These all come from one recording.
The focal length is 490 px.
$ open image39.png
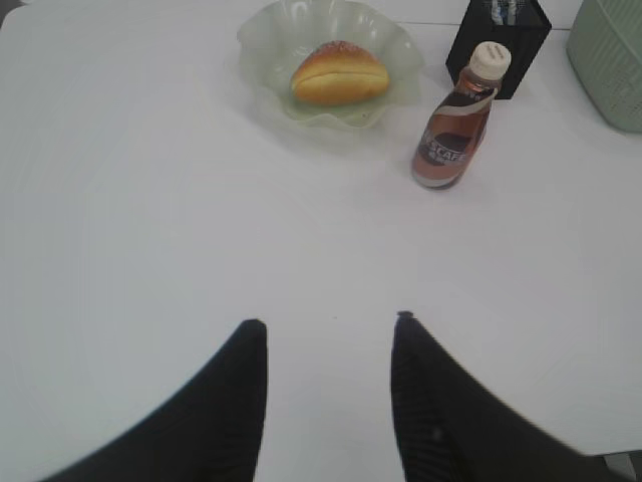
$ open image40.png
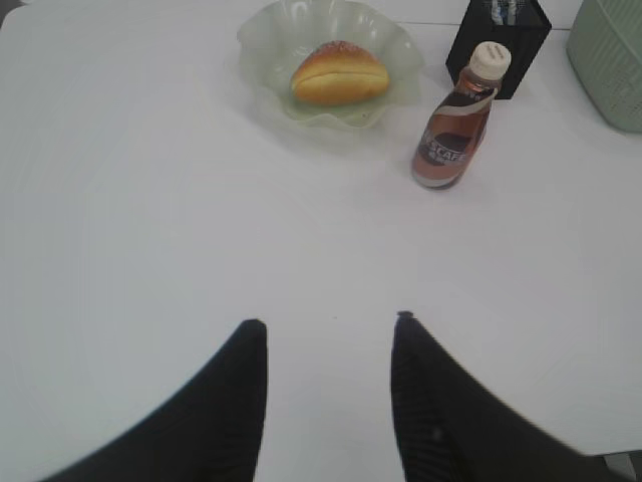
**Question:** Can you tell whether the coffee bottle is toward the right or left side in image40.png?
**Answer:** right

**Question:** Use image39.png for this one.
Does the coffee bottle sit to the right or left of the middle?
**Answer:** right

